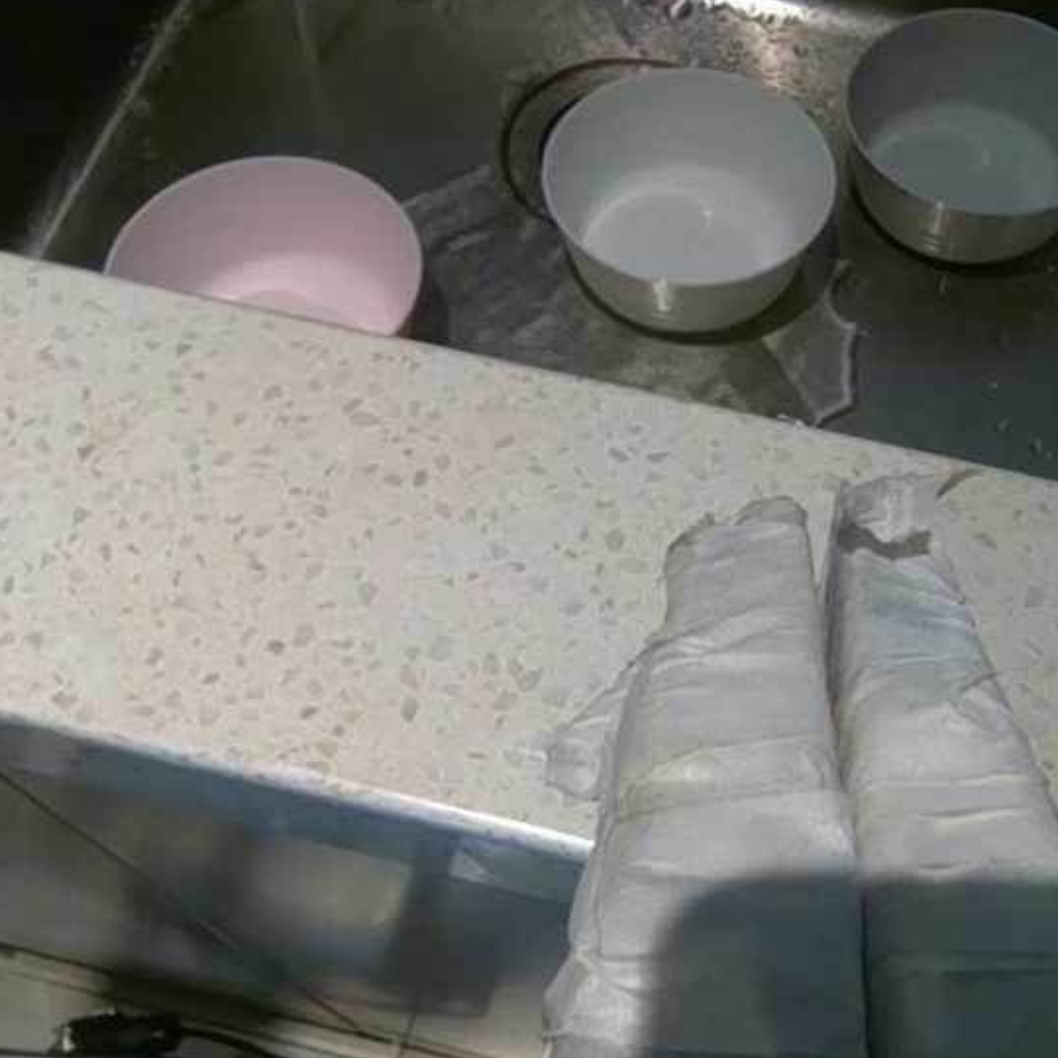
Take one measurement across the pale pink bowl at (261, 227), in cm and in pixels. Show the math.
Real size ≈ 10.9 cm
Opposite edges: (149, 204), (421, 262)
Size in the image = √((421 - 149)² + (262 - 204)²) = 278 px
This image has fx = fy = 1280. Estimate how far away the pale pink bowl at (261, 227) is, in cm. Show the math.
Depth = focal length · real size / size in the image = 1280 · 10.9 / 278 = 50.2 cm
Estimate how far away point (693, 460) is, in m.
0.252
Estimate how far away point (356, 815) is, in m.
0.222
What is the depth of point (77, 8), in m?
0.552
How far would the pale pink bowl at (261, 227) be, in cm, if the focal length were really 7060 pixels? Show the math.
Depth = focal length · real size / size in the image = 7060 · 10.9 / 278 = 276.8 cm
